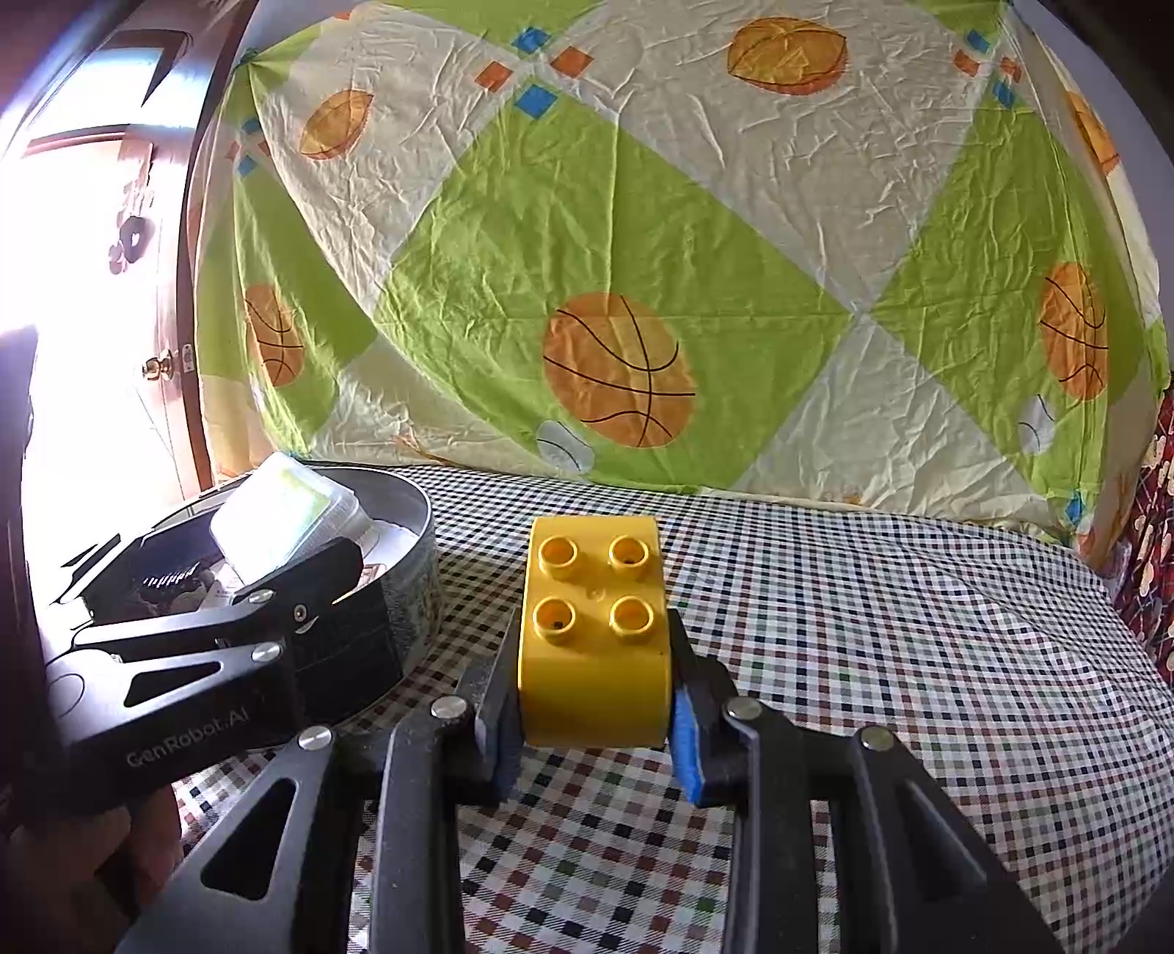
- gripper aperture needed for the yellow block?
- 1.2 in
